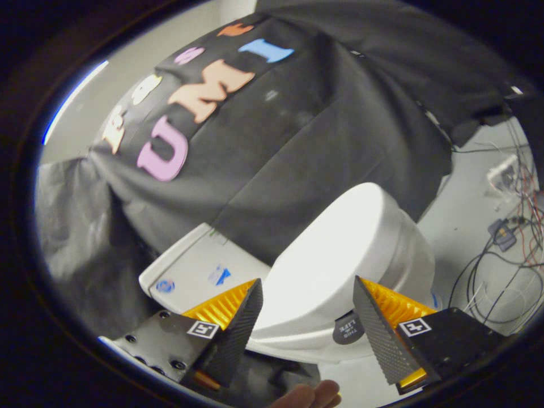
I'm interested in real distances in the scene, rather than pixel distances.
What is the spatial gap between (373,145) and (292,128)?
34.5cm

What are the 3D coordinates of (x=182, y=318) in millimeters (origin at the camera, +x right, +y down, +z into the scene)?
(-52, 66, 72)

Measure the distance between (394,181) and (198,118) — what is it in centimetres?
90.0

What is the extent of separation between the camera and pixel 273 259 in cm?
78.3

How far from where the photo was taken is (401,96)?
1.899 feet

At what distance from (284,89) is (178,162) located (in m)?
0.60

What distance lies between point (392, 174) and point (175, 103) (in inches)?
42.16

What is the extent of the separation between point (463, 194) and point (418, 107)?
53.1 cm

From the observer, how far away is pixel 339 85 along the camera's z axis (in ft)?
2.11

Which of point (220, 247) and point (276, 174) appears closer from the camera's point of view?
point (220, 247)

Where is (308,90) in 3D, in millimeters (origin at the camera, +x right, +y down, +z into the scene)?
(126, -575, 661)

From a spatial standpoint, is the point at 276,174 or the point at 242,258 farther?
the point at 276,174

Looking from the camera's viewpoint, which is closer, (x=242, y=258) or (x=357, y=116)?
(x=242, y=258)

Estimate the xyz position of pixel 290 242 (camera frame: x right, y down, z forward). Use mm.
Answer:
(74, 184, 762)

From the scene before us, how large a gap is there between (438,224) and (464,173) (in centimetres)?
34.2

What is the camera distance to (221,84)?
25.83 inches

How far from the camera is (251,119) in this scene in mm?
710

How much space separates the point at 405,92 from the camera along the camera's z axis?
0.57m

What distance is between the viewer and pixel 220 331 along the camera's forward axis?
68 mm

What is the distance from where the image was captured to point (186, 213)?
0.81m

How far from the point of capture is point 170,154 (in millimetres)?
774
